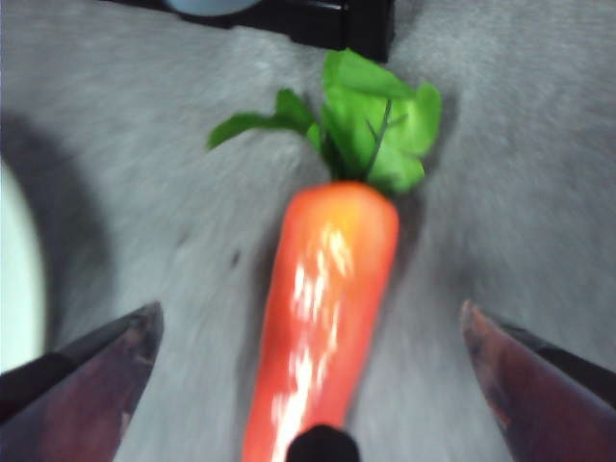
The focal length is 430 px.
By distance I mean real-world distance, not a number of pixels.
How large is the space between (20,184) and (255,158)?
0.355ft

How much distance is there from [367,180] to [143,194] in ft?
0.319

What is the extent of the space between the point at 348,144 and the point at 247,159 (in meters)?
0.050

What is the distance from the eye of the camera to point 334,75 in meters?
0.146

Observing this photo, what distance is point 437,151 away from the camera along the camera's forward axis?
16.9 cm

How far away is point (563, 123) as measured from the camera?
16.3 cm

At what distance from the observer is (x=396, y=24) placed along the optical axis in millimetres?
180

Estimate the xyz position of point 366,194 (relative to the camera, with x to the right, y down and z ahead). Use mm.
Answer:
(16, -11, 134)

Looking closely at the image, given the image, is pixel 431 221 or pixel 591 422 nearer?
pixel 591 422

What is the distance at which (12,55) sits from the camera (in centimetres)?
20.8

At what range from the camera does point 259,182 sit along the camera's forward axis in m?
0.178

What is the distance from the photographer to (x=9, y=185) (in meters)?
0.174

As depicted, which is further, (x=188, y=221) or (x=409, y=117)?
(x=188, y=221)

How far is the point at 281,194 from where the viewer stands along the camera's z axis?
0.578 feet

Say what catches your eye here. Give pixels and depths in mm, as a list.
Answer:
- carrot (322, 308): 132 mm

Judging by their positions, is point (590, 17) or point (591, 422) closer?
point (591, 422)

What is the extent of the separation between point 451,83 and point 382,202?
0.227ft

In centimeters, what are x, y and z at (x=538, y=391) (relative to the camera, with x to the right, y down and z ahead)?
(5.0, 3.7, 9.9)
